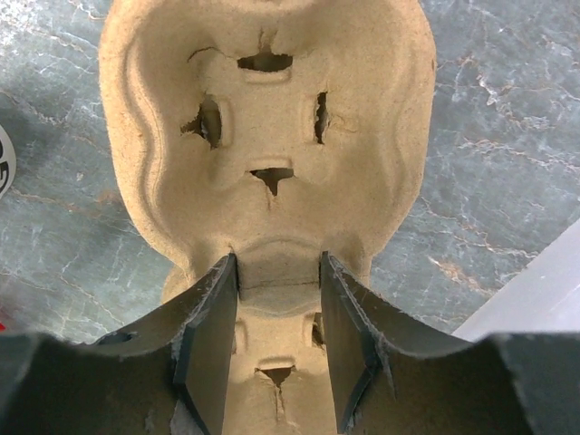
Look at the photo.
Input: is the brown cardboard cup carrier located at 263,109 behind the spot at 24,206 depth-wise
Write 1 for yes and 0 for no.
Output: 0
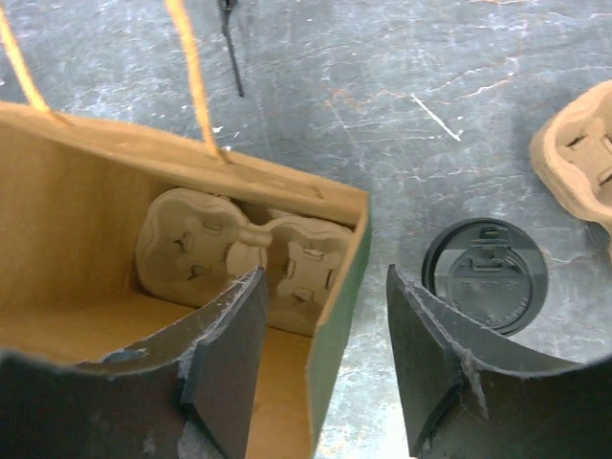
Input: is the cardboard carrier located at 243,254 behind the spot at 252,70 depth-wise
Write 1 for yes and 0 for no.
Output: 0
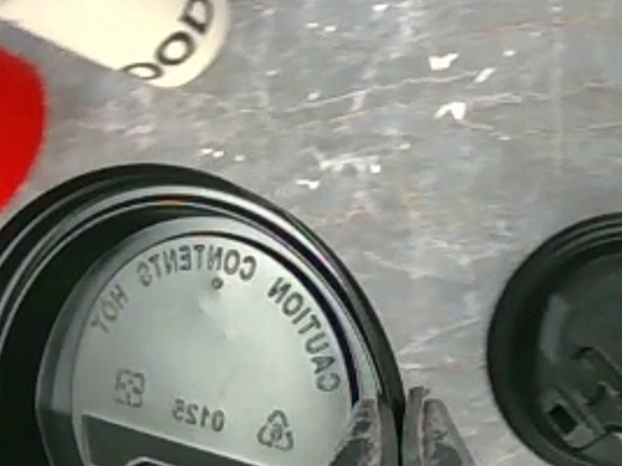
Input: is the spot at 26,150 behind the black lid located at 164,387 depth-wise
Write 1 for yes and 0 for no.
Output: 1
